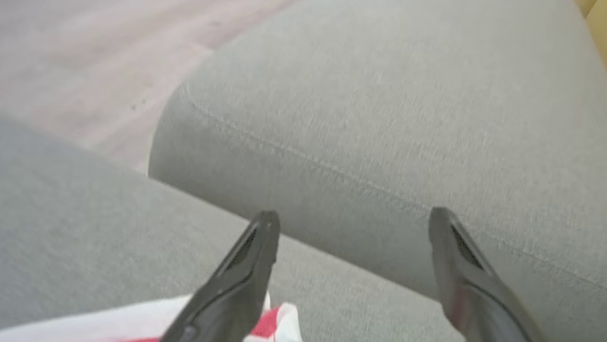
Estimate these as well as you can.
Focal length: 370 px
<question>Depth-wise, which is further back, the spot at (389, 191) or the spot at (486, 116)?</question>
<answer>Looking at the spot at (389, 191) and the spot at (486, 116), the one further back is the spot at (486, 116).</answer>
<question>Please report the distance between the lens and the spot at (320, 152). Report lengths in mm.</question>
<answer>Judging by eye, the spot at (320, 152) is 344 mm from the camera.</answer>
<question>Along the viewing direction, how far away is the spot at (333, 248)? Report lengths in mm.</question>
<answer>The spot at (333, 248) is at a depth of 352 mm.</answer>
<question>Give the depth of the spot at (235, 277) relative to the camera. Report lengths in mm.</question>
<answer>The z-distance from the camera to the spot at (235, 277) is 85 mm.</answer>
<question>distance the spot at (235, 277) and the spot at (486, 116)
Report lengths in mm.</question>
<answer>Measured point to point, the spot at (235, 277) and the spot at (486, 116) are 374 mm apart.</answer>
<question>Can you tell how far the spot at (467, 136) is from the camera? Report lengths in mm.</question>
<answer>In camera coordinates, the spot at (467, 136) has a depth of 357 mm.</answer>
